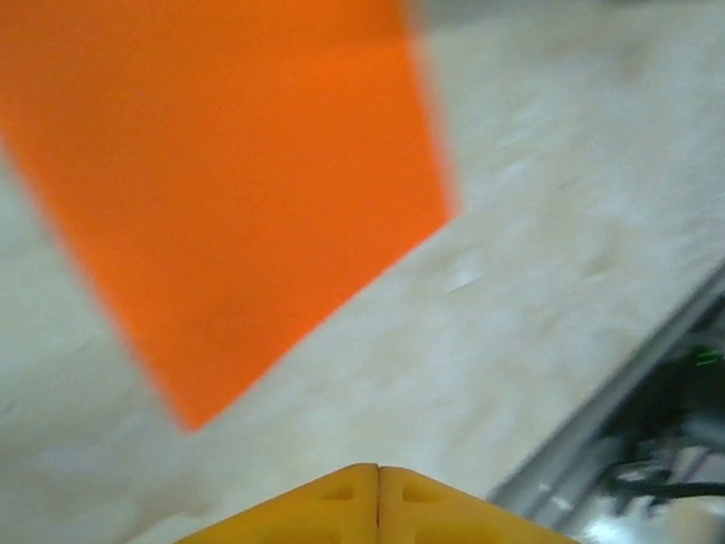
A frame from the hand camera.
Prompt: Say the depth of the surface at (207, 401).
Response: 4.9 in

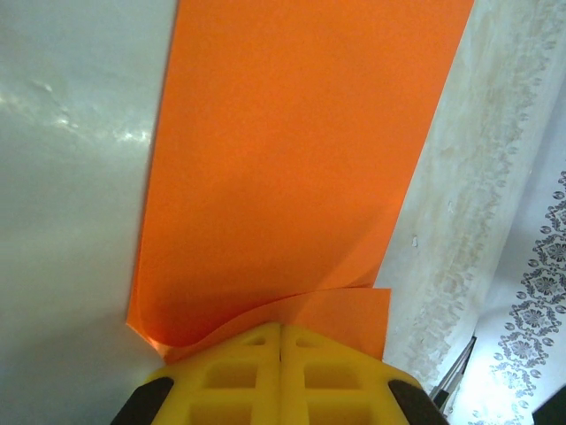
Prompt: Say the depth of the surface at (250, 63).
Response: 2.4 in

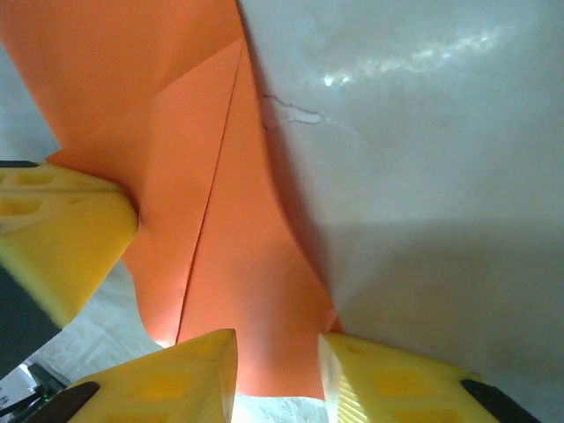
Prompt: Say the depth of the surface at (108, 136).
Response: 4.2 in

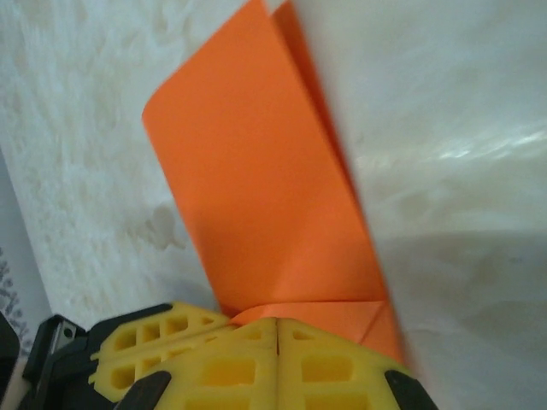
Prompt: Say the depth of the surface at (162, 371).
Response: 2.5 in

